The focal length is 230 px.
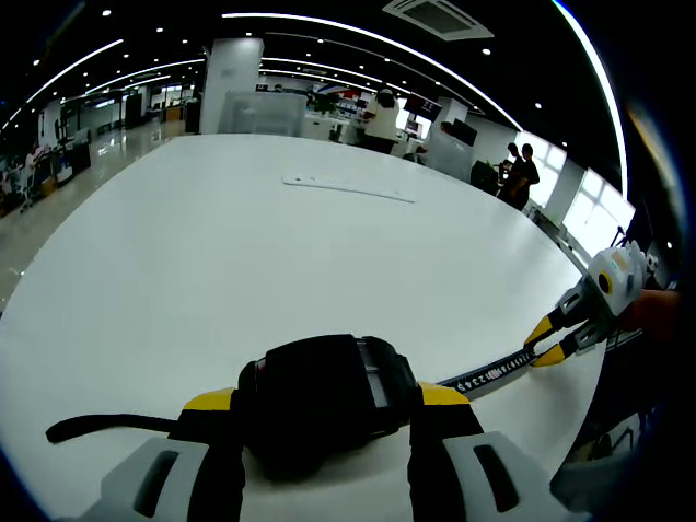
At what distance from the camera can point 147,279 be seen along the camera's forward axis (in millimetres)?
165

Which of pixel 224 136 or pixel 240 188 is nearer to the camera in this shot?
pixel 240 188

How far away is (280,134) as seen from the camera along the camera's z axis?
42.44 inches

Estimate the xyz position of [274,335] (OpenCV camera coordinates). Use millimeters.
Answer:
(-58, 58, 170)

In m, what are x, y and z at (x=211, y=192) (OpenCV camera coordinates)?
(-0.222, -0.118, 0.327)

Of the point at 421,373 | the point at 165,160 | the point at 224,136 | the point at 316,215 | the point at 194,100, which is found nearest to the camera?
the point at 421,373

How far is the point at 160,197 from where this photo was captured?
28.1 centimetres

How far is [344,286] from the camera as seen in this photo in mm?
236

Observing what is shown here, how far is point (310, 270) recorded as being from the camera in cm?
24.0

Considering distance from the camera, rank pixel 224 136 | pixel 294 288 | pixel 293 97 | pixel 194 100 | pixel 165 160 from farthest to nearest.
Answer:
pixel 194 100
pixel 293 97
pixel 224 136
pixel 165 160
pixel 294 288

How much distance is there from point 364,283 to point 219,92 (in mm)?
5345

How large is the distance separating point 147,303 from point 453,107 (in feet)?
23.92

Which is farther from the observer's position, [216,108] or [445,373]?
[216,108]

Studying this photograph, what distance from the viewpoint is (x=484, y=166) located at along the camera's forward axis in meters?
3.09

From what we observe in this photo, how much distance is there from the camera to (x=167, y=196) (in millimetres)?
288

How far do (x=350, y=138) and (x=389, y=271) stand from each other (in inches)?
129.62

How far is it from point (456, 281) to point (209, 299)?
0.30 metres

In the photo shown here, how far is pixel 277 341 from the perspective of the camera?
16.6cm

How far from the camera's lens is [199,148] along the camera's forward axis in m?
0.53

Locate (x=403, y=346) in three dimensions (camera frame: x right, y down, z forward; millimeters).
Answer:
(50, 76, 195)

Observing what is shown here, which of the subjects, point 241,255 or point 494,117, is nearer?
point 241,255

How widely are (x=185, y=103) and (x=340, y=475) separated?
610.4cm

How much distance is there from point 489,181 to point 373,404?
12.661ft
